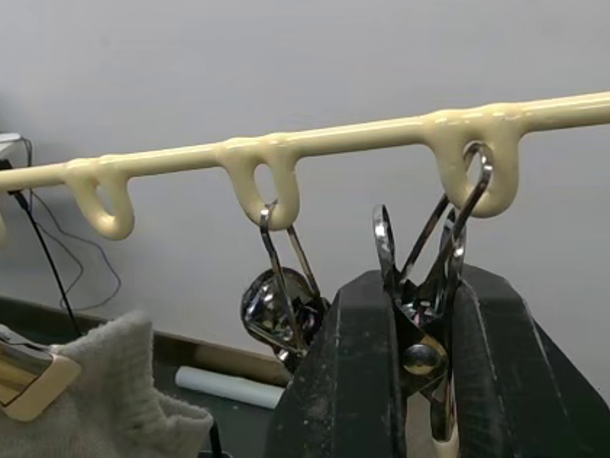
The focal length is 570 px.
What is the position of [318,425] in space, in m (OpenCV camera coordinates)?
(0.002, 0.022, 0.064)

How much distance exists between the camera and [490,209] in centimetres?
9.1

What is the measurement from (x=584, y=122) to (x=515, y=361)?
4.2 cm

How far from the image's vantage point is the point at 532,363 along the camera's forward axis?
6.8cm

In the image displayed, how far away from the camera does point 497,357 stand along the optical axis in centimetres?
7.0

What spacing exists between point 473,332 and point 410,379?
0.018 meters

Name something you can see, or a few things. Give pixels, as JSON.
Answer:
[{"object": "metal clip", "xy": [420, 271]}]

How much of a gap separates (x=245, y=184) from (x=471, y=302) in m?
0.054

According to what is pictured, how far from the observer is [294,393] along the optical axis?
70 mm

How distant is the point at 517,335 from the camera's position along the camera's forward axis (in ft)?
0.243

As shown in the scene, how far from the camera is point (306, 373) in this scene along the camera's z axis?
7.3 cm

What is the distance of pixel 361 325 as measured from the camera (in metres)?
0.078

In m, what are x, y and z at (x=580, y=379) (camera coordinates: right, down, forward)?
(0.034, 0.019, 0.067)

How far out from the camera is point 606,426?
62 millimetres
